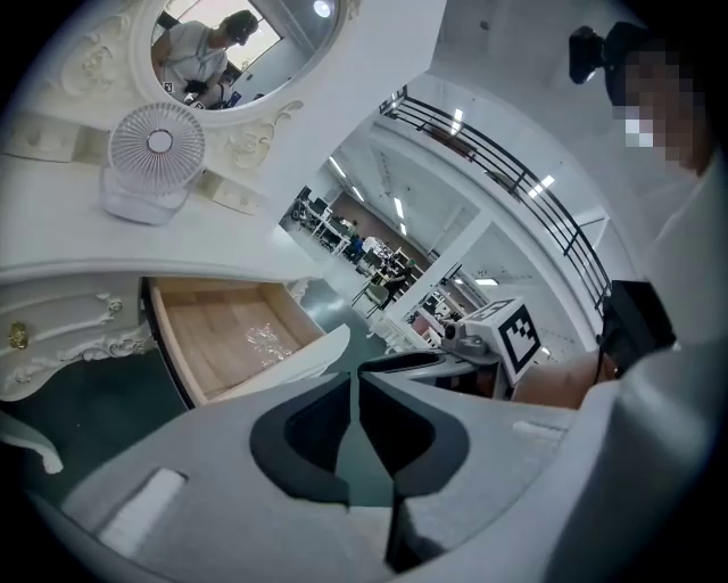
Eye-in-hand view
- What's the depth of the spot at (487, 224) in this frame?
- 202 cm
- distance camera the spot at (398, 134)
- 233 cm
- Compute the depth of the spot at (367, 272) in camera coordinates.
- 487 cm
- How far is it from the spot at (367, 272) over to the spot at (375, 188)?
- 238 cm
- Depth ordering question: the spot at (375, 188) in front of the spot at (487, 171) relative to the camera?
- nope
